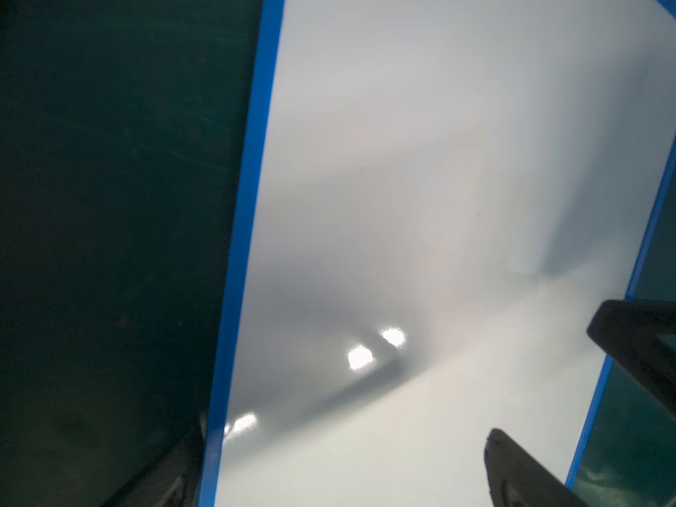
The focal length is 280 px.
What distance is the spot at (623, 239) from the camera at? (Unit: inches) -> Looks like 5.8 inches.
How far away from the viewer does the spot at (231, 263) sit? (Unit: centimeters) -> It's 9.1 centimeters away.
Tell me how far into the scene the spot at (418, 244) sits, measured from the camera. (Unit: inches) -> I'd say 4.3 inches.
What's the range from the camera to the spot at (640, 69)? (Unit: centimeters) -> 13.0 centimeters from the camera.
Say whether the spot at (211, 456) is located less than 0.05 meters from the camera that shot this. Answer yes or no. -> no
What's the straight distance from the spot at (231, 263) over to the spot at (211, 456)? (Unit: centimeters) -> Roughly 6.5 centimeters.
